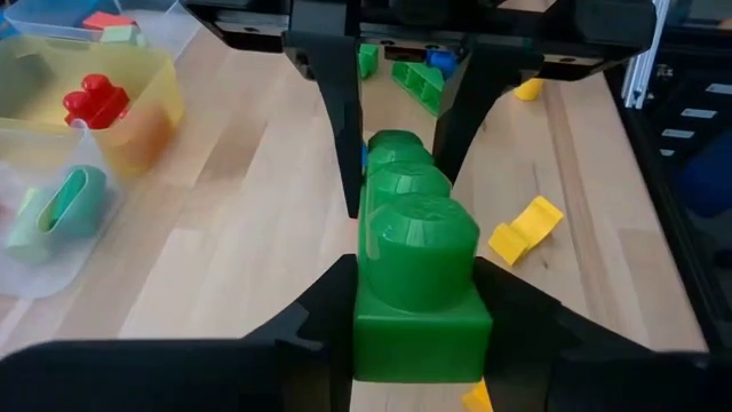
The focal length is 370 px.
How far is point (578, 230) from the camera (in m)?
0.356
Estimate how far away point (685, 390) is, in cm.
3.7
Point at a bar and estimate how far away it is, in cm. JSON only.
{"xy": [418, 263], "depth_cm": 7.8}
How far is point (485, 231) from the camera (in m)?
0.352
